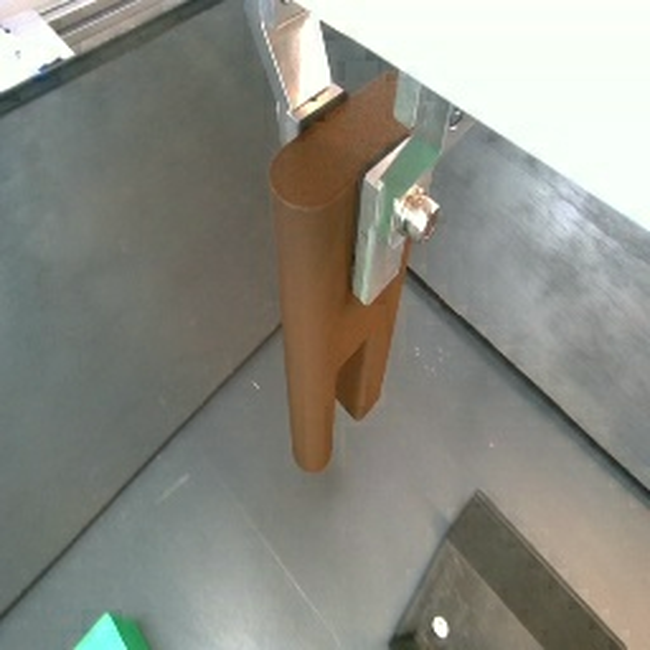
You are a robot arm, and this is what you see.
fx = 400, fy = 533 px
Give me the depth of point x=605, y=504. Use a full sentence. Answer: Point x=605, y=504 is at a depth of 34.6 centimeters.
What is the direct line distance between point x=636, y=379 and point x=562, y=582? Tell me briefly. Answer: Straight-line distance, point x=636, y=379 to point x=562, y=582: 15.7 centimeters.
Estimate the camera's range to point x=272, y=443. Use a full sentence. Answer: In this image, the depth of point x=272, y=443 is roughly 34.9 centimeters.
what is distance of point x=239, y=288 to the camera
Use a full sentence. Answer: In this image, the depth of point x=239, y=288 is roughly 36.3 centimeters.
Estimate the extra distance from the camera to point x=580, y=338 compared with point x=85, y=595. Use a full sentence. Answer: The depth gap between point x=85, y=595 and the farther point x=580, y=338 is 6.8 centimeters.
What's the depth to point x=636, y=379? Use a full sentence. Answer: Relative to the camera, point x=636, y=379 sits at a depth of 34.3 centimeters.
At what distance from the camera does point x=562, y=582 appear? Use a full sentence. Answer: The photo places point x=562, y=582 at a depth of 28.2 centimeters.
